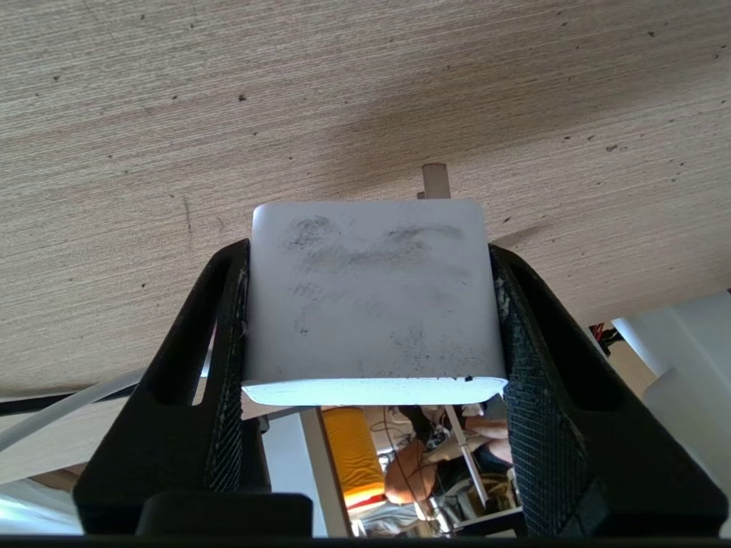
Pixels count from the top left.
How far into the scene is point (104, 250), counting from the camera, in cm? 14 cm.
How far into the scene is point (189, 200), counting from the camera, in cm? 14 cm.
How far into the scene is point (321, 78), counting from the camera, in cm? 12 cm.
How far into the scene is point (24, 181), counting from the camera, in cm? 12 cm.
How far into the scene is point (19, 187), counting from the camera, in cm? 12 cm.
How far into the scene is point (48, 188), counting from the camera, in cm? 12 cm.
